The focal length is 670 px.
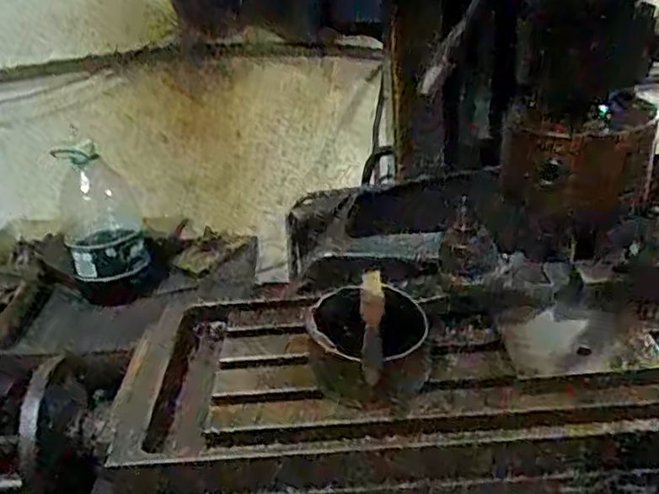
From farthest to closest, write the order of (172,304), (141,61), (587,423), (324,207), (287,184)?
(287,184)
(141,61)
(172,304)
(324,207)
(587,423)

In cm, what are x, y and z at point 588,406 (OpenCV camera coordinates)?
(21.5, 13.3, 55.7)

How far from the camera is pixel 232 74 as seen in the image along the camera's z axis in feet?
5.60

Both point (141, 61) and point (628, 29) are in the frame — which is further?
point (141, 61)

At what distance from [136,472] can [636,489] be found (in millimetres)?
415

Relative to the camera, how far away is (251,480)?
0.56 metres

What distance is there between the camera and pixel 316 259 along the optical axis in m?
0.79

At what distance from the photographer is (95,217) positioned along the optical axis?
5.024 ft

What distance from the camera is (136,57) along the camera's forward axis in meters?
1.70

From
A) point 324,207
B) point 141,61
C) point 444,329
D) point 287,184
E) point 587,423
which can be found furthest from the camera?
point 287,184

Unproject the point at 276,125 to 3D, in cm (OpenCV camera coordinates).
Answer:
(-14.0, -32.5, 178.8)

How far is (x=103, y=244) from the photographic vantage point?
150.6cm

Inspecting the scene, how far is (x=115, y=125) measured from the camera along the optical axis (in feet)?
5.87

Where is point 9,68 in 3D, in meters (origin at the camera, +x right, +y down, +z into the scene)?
(-0.820, -0.457, 1.720)

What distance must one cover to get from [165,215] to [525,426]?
1514 mm

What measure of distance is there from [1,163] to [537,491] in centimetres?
173.9

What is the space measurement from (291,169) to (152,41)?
48.5cm

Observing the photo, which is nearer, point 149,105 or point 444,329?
point 444,329

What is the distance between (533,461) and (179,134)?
145.0 cm

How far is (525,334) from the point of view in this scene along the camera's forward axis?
60.9 cm

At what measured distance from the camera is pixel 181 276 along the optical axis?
158.5 centimetres

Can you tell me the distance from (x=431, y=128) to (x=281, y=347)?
389 millimetres

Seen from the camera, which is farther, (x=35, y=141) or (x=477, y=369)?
(x=35, y=141)
